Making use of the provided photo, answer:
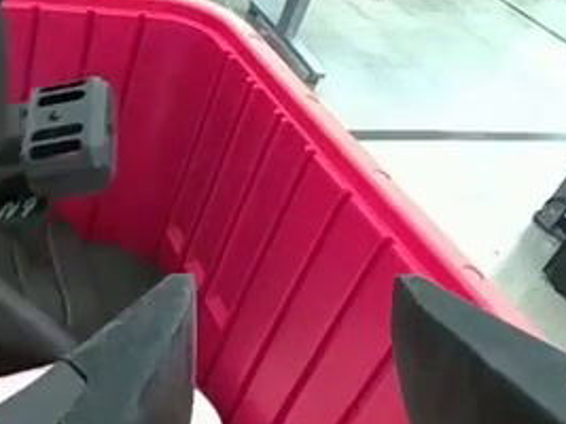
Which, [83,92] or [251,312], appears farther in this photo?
[251,312]

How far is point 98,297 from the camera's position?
1.391ft

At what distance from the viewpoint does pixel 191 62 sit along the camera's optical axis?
0.418m

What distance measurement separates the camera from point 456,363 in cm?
8.5

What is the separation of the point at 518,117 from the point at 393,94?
2.343 feet

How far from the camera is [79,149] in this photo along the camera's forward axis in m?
0.266

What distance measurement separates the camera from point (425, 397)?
94 mm

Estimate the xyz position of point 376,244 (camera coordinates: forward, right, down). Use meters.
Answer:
(0.305, 0.040, 0.014)

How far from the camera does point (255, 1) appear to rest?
326.2 centimetres

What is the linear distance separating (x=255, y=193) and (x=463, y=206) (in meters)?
2.319

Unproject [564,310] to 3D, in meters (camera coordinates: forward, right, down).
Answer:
(2.306, 0.905, 0.316)

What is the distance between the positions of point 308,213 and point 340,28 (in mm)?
3363

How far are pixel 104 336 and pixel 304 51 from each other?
3.032 m

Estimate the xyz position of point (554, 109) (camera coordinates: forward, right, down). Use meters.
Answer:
(3.678, 1.408, -0.542)

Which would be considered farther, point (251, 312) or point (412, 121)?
point (412, 121)

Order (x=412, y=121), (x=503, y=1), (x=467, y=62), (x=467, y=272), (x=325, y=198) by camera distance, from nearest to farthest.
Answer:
(x=467, y=272) < (x=325, y=198) < (x=412, y=121) < (x=467, y=62) < (x=503, y=1)

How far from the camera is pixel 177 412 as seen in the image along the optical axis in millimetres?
85

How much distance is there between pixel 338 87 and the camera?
300.4cm

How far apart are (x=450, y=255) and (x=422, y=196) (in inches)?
90.80

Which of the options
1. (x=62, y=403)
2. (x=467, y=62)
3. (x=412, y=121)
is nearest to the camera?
(x=62, y=403)

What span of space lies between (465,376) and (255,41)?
33.7 cm

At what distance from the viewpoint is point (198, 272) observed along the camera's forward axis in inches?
17.30

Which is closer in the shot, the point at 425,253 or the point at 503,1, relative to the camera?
the point at 425,253
